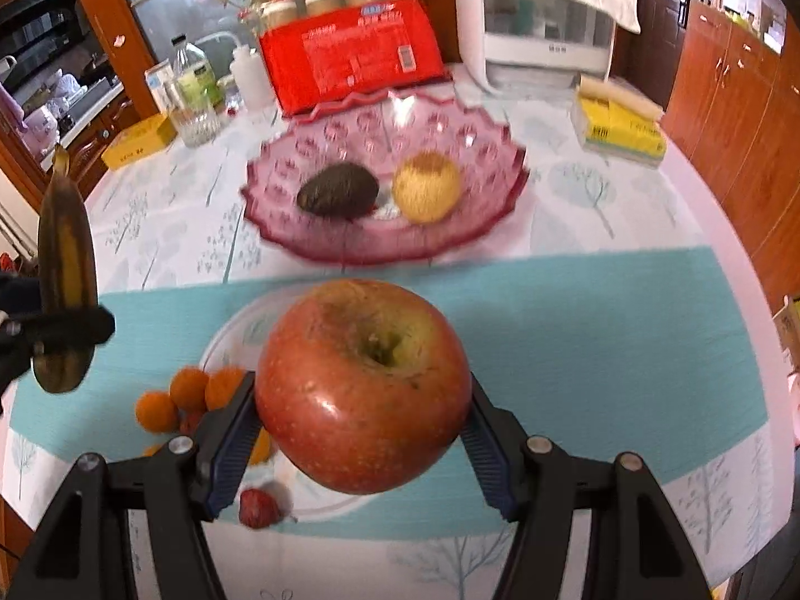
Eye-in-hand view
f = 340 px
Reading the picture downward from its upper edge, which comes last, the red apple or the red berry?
The red berry
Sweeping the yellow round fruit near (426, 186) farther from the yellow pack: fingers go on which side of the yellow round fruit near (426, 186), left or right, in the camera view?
Right
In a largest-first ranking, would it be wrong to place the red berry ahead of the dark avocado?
Yes
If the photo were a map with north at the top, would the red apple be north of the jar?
No
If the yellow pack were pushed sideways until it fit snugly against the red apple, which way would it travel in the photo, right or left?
Left
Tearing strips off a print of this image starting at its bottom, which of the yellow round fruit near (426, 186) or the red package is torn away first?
The yellow round fruit
